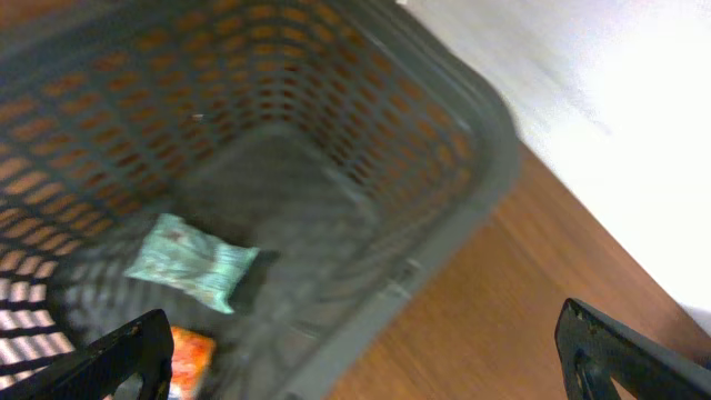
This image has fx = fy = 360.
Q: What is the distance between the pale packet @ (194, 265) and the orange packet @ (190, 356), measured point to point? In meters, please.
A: Around 0.097 m, point to point.
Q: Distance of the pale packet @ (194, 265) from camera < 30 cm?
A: no
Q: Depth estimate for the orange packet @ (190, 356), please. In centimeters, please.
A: Somewhere near 37.5 cm.
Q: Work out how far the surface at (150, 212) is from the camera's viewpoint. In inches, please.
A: About 17.4 in from the camera.
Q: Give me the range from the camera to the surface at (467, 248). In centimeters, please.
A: Roughly 54.5 cm from the viewpoint.
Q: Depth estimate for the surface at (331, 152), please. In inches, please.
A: Estimated at 19.6 in.
